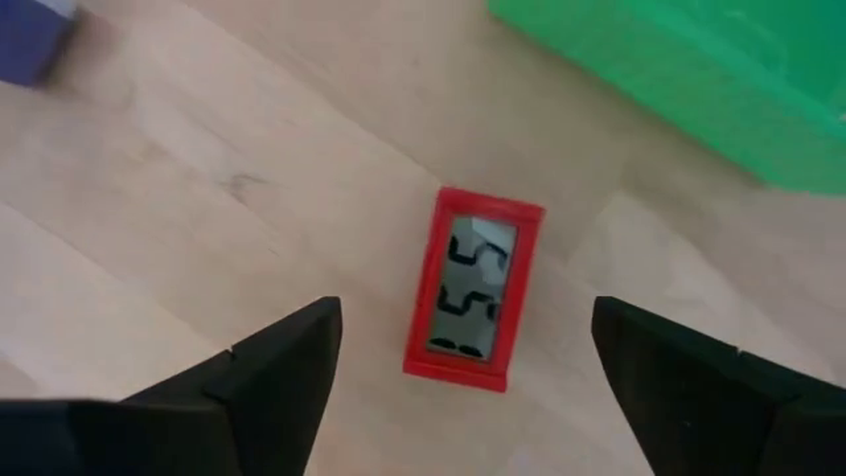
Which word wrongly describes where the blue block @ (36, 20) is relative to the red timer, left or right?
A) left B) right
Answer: B)
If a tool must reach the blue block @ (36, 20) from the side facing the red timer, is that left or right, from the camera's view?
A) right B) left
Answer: A)
